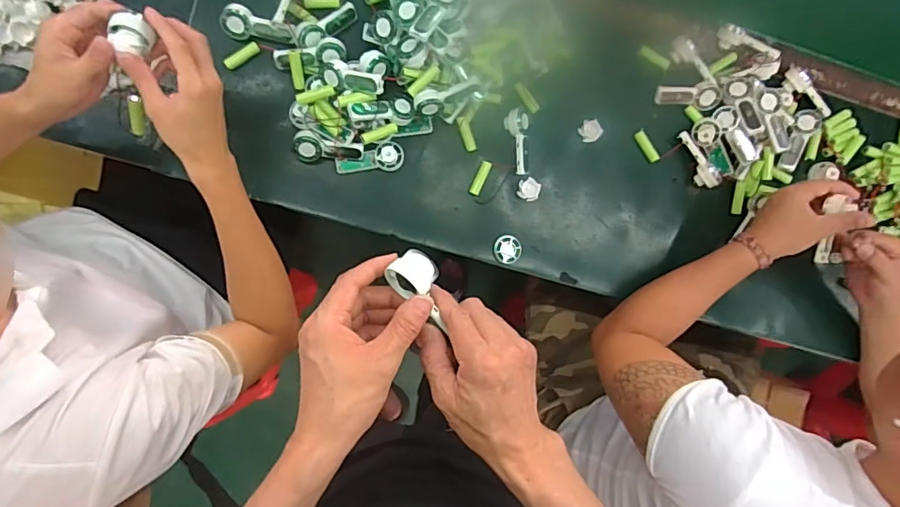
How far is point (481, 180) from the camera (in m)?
0.731
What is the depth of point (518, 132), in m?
0.717
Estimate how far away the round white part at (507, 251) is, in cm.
74.5
